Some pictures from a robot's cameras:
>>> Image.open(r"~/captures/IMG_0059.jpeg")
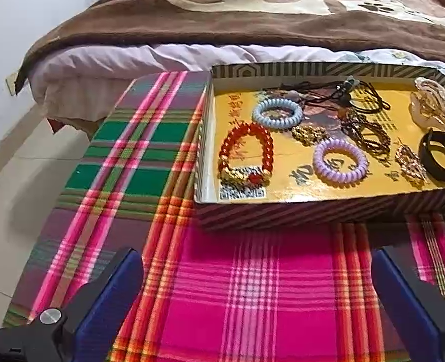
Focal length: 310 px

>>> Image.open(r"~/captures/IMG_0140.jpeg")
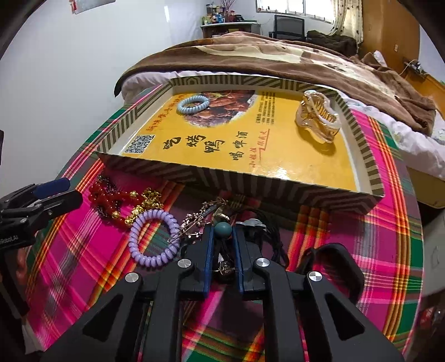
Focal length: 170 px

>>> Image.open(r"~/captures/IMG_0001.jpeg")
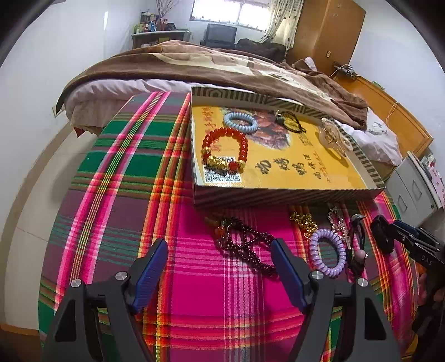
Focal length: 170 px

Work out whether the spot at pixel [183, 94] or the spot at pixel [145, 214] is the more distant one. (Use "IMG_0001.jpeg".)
spot at pixel [183, 94]
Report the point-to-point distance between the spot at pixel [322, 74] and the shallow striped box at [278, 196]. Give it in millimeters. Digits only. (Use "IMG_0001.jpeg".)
1952
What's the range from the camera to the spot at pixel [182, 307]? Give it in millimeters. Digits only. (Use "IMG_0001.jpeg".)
103
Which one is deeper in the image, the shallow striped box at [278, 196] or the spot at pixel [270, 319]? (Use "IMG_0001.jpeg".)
shallow striped box at [278, 196]
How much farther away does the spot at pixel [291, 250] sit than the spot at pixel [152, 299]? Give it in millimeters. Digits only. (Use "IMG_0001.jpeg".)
44
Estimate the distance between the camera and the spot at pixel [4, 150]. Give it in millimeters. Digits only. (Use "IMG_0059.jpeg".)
1166
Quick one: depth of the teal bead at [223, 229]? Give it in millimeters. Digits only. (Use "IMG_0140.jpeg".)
119
